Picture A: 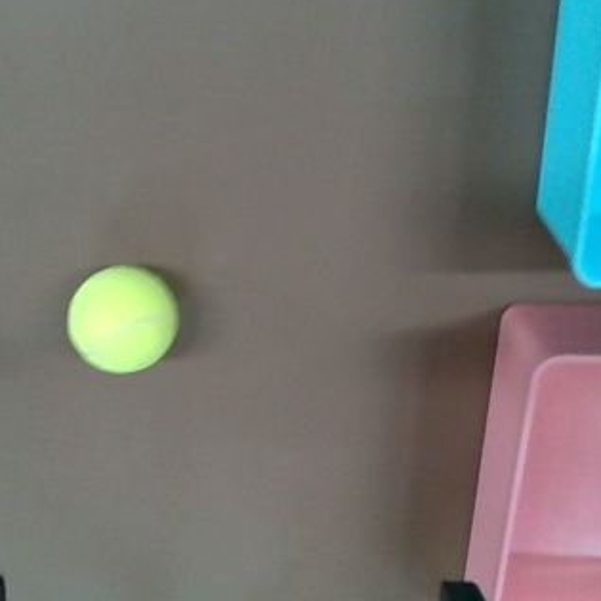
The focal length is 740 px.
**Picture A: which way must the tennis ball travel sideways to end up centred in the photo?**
right

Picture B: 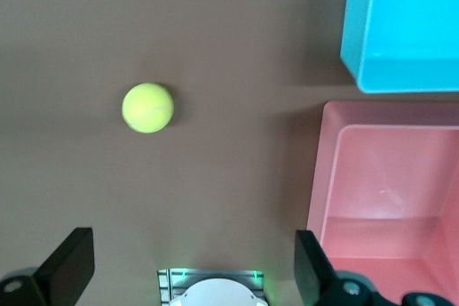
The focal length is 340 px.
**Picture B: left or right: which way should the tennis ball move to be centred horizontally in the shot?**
right

